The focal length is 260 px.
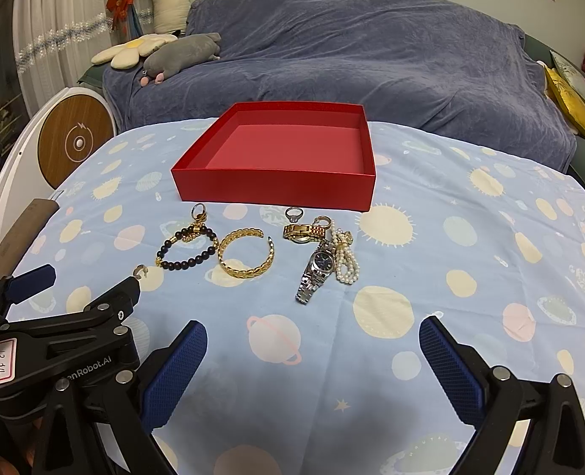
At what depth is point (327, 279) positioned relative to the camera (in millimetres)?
232

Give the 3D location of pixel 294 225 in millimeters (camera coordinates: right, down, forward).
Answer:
(2, -12, 268)

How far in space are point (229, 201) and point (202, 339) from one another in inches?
9.00

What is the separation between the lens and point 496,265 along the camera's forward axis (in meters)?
0.225

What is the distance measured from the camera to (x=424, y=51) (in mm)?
890

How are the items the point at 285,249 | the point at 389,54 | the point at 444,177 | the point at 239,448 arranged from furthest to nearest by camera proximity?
the point at 389,54 → the point at 444,177 → the point at 285,249 → the point at 239,448

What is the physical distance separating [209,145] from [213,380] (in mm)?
332

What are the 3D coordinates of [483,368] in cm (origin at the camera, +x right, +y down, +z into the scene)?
(6.2, 4.3, 6.1)

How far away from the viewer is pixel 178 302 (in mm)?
222

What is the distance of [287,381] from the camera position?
6.75 inches

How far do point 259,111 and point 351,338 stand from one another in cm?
42.6

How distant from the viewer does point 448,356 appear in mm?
76

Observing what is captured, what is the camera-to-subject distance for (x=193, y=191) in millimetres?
308

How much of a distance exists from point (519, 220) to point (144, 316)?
47.8 centimetres

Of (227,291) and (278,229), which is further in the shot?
(278,229)

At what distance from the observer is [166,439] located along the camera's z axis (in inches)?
5.33

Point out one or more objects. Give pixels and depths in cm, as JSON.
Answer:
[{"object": "empty red box", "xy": [285, 161], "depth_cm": 37.0}, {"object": "worktop", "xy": [501, 240], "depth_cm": 24.6}, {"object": "pearls", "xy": [345, 261], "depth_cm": 24.2}, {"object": "watch", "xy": [319, 269], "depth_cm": 23.2}]

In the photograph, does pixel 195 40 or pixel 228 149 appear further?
pixel 195 40
